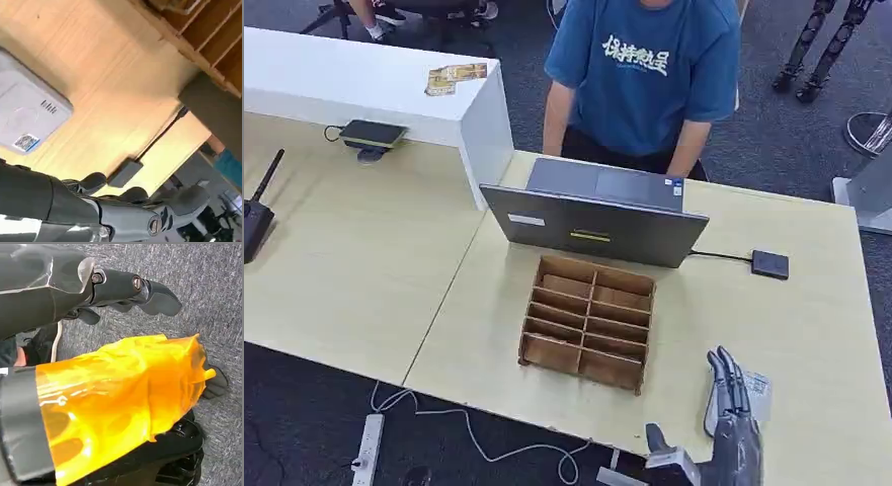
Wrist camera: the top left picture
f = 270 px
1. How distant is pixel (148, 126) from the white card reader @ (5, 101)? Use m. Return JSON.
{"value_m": 0.280}
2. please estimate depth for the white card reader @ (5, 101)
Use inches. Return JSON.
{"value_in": 10.7}
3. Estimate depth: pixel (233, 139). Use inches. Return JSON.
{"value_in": 14.0}
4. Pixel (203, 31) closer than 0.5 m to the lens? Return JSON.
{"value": true}
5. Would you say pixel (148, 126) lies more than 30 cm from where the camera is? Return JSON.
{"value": true}
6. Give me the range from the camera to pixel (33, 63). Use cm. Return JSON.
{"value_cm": 28.6}
